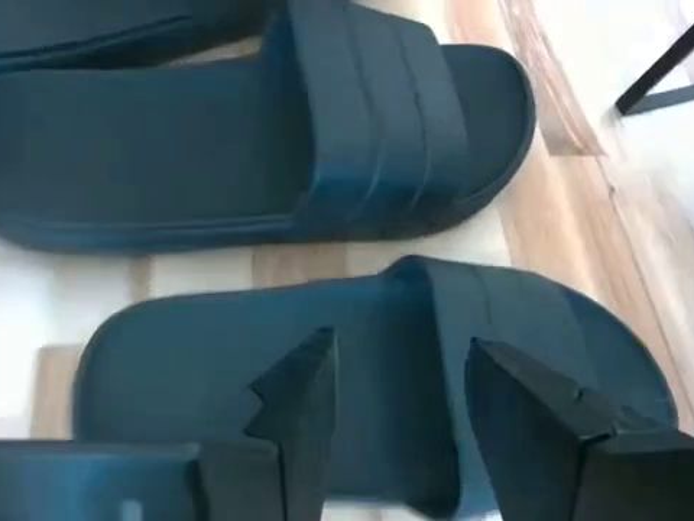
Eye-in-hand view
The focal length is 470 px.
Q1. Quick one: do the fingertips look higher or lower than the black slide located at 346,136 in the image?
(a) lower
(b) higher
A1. (a) lower

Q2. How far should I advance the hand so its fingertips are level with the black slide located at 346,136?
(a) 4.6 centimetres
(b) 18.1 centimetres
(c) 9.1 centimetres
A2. (c) 9.1 centimetres

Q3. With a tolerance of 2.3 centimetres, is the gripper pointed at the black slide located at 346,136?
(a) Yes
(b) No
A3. (b) No

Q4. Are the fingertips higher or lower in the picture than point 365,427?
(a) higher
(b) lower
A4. (a) higher

